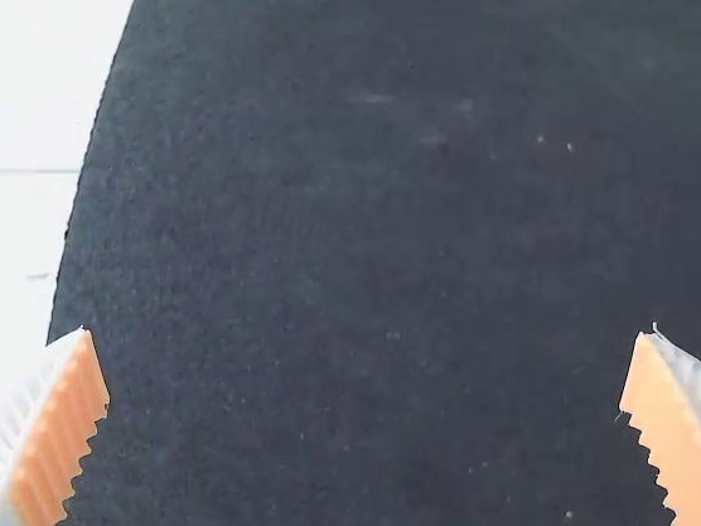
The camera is 36 cm above the tabletop.
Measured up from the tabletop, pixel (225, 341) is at 0 cm.
